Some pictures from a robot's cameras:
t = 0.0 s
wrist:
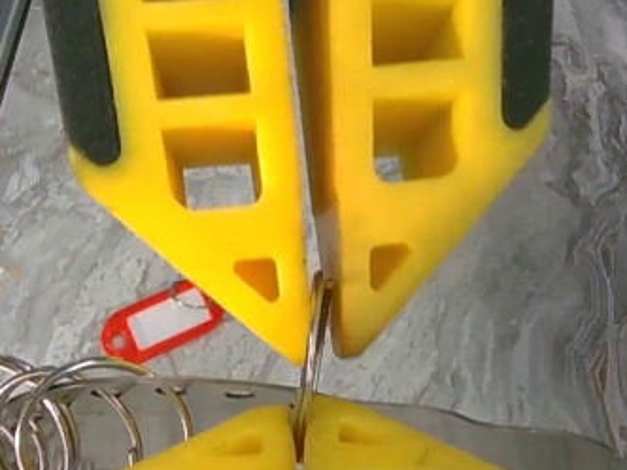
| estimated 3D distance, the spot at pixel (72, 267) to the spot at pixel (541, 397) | 19 centimetres. |
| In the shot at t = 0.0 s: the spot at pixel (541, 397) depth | 30 centimetres. |
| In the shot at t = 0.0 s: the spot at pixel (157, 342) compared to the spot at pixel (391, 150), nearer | The spot at pixel (391, 150). |
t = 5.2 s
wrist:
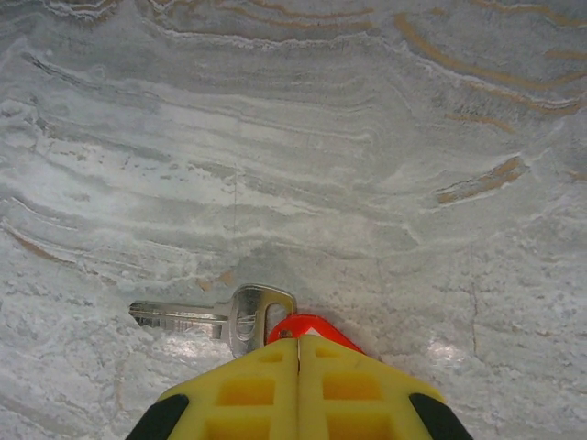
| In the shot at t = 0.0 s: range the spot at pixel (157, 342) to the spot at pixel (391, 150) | 20 centimetres. |
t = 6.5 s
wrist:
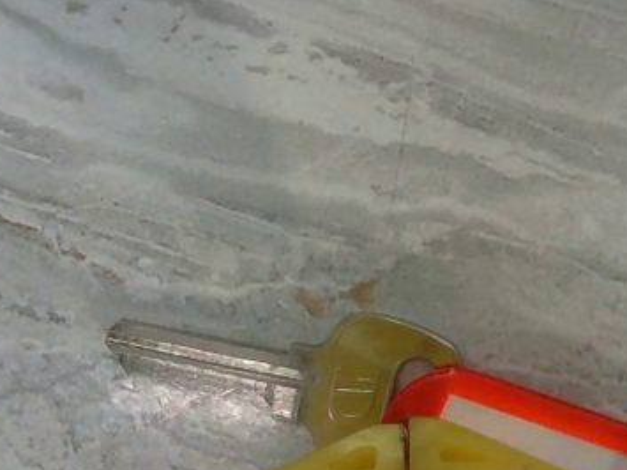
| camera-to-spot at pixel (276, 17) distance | 10 centimetres. |
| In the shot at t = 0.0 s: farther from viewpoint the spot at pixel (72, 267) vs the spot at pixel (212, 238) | The spot at pixel (72, 267). |
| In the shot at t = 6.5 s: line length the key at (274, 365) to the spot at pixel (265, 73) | 4 centimetres. |
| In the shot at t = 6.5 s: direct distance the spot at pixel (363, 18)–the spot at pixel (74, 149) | 5 centimetres. |
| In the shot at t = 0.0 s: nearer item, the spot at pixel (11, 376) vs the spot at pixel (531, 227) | The spot at pixel (11, 376). |
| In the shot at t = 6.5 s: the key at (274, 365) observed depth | 11 centimetres. |
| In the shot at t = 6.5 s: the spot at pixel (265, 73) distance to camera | 10 centimetres. |
